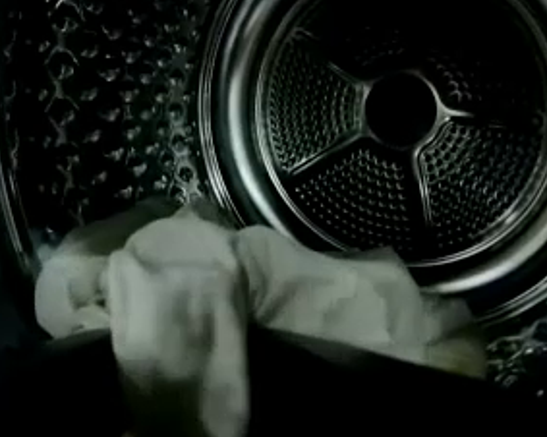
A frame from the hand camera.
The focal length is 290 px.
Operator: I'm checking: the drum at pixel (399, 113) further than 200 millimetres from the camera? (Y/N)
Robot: Y
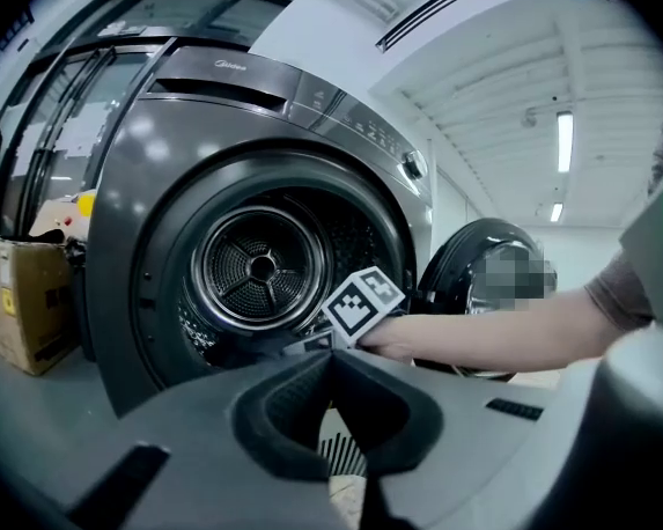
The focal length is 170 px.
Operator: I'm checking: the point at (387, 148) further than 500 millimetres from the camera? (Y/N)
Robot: N
